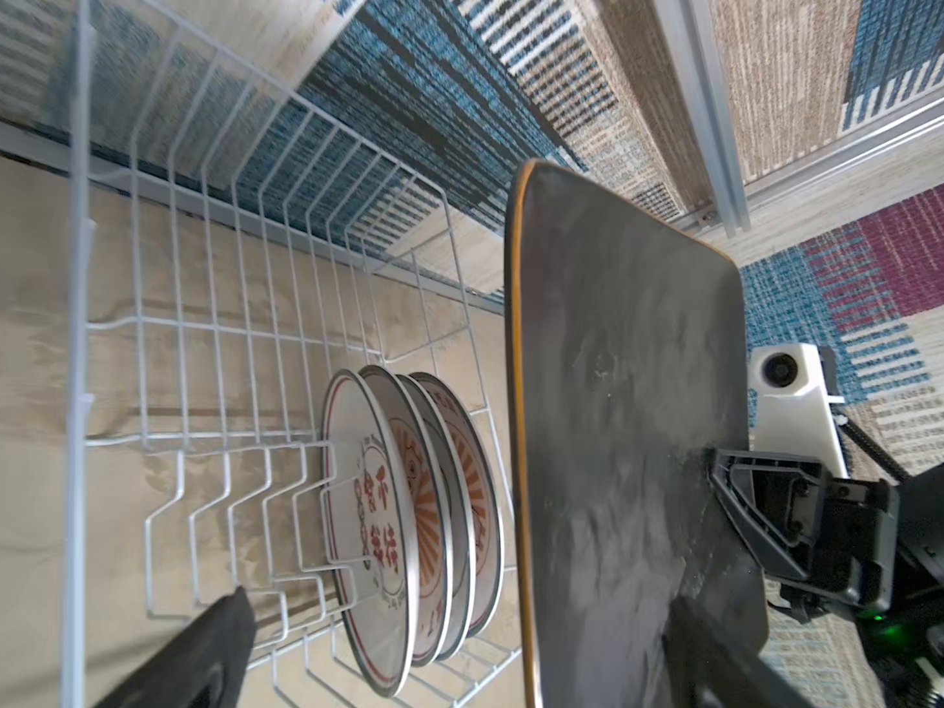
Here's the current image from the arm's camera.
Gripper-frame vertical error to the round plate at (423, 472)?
down 72 mm

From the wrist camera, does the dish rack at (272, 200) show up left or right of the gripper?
left

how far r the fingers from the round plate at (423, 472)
158 mm

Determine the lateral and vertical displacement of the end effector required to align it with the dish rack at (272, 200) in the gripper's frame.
left 179 mm and up 39 mm

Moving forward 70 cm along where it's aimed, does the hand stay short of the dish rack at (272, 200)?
no

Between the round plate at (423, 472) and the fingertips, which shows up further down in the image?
the fingertips

